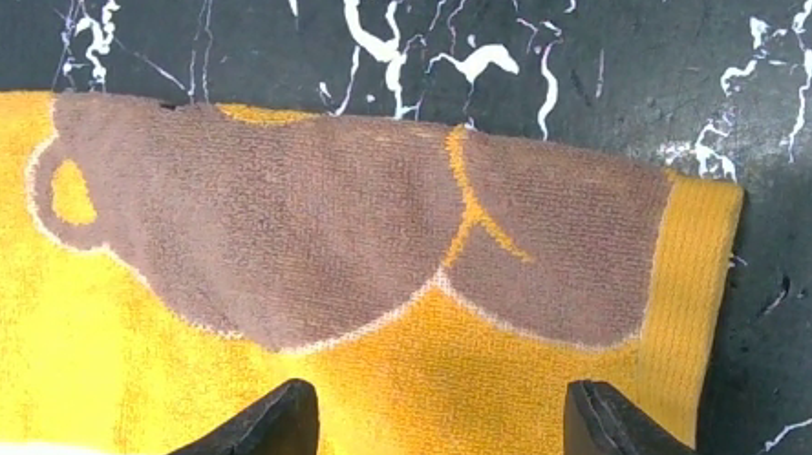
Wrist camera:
The fingertips would draw level with the towel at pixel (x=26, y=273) after a forward move of 9.0 cm.
To line up with the towel, the gripper must shift left.
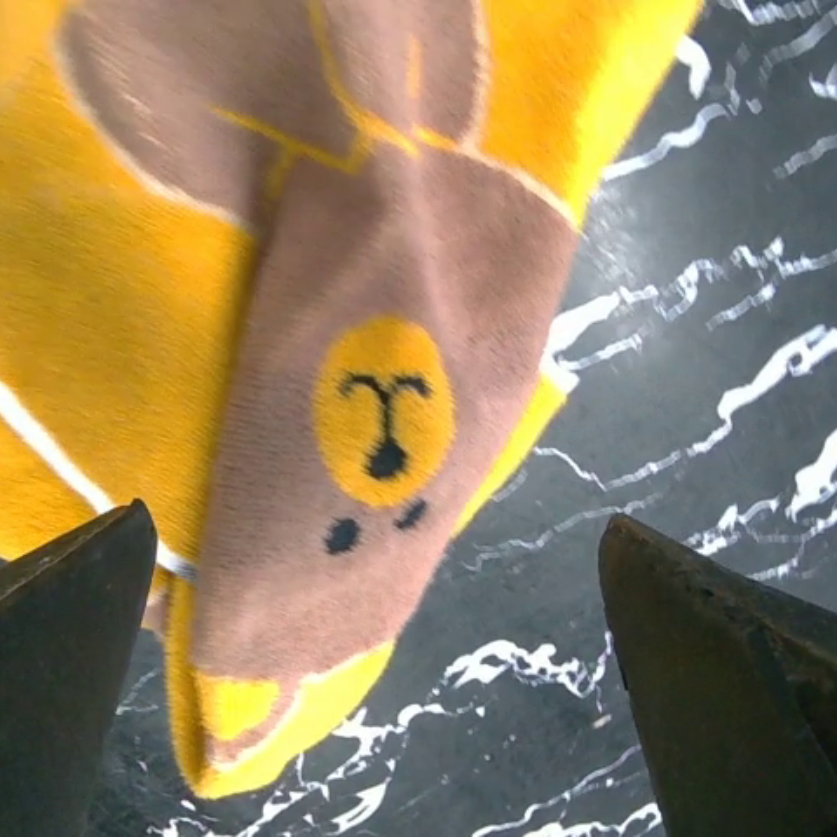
The fingertips would draw level with the towel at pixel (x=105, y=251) after a forward move of 5.0 cm.
To line up with the towel, the gripper must shift left.
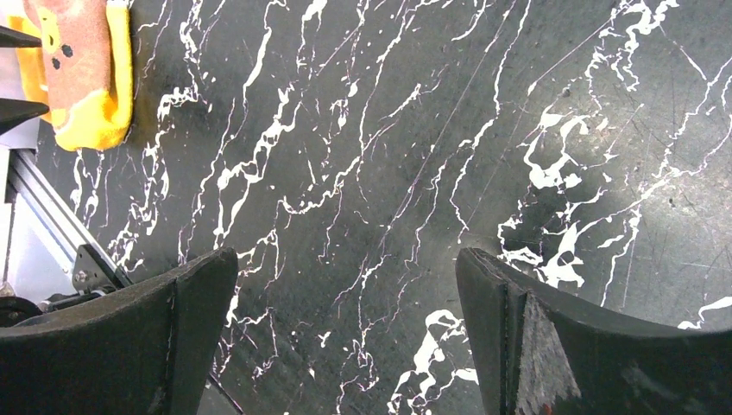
The fingertips would draw level with the towel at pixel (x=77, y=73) after a forward move of 25.6 cm.
To line up with the towel, the gripper must shift left.
